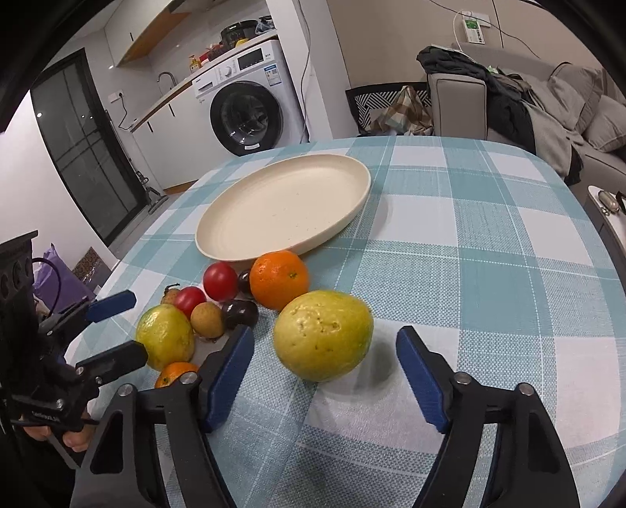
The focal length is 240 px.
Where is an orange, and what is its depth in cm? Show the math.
Position in the image: (279, 276)
Endpoints: (253, 295), (302, 261)
Apparent size = √((302 − 253)² + (295 − 261)²) = 60 px
True size ≈ 3.9 cm
Depth = focal length × true size ÷ apparent size = 240 × 3.9 ÷ 60 = 15.6 cm
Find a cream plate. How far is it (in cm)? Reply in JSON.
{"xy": [294, 203], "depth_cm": 26.1}
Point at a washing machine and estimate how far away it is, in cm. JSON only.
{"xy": [240, 85], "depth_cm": 88.6}
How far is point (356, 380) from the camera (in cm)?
12.5
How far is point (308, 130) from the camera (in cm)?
109.0
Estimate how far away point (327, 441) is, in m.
0.104
